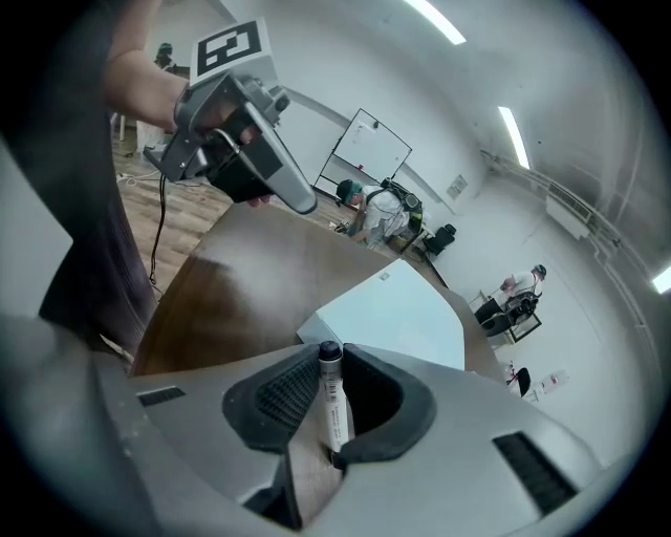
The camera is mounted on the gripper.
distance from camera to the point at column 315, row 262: 305 mm
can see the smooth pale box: Y
